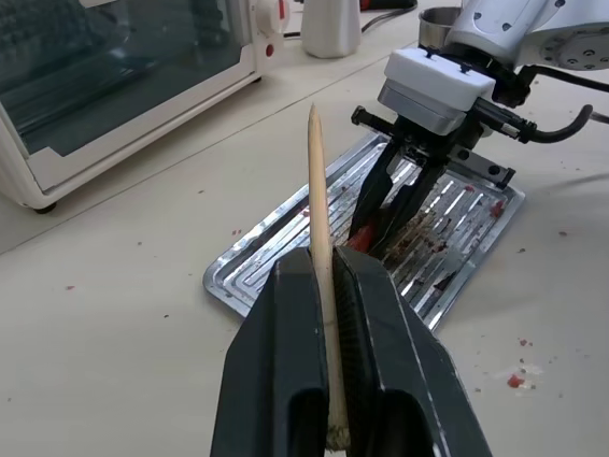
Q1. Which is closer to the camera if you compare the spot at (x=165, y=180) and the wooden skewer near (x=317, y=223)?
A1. The wooden skewer near (x=317, y=223) is the nearer one.

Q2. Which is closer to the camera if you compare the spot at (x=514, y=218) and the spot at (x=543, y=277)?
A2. The spot at (x=543, y=277) is the nearer one.

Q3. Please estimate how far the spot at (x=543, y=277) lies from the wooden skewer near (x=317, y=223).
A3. 236mm

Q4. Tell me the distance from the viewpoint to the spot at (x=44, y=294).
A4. Around 293mm.

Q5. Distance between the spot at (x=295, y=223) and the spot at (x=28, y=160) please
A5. Around 201mm, point to point.

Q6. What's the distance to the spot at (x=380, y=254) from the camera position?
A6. Approximately 291mm.

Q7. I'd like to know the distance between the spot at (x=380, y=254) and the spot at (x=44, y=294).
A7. It comes to 237mm.

